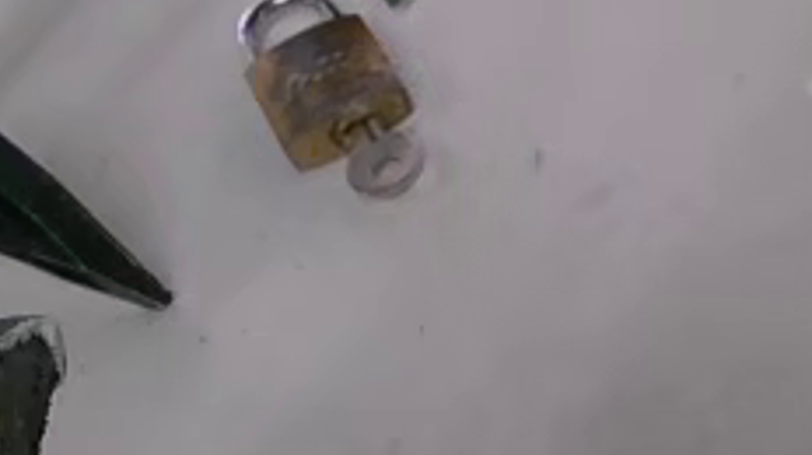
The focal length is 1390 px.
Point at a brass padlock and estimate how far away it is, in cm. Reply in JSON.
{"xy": [327, 82], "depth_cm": 22.5}
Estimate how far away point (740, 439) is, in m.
0.181
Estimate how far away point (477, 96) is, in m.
0.230
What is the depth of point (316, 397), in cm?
20.5
